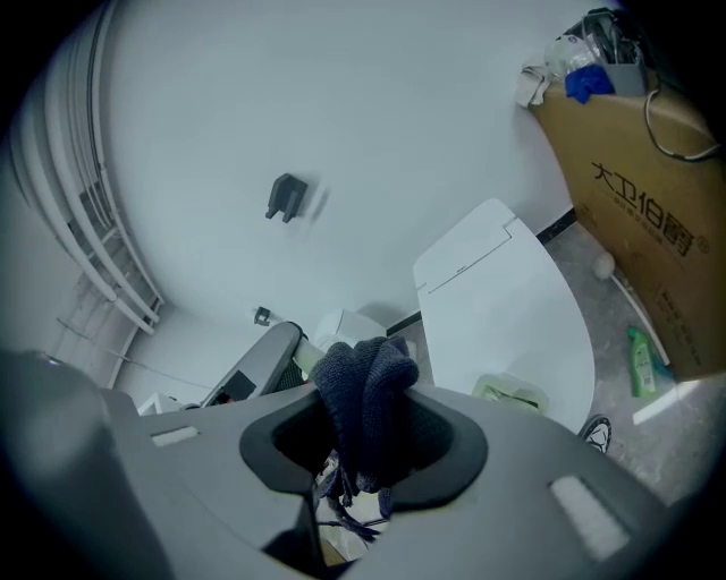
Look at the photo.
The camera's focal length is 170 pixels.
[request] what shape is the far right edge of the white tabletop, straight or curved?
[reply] curved
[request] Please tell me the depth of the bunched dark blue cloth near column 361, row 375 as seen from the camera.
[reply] 0.085 m
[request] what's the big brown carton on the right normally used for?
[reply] It's normally used for packing and shipping goods.
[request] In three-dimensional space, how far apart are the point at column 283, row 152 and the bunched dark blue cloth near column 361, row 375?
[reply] 0.746 m
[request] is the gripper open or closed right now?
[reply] closed around an item
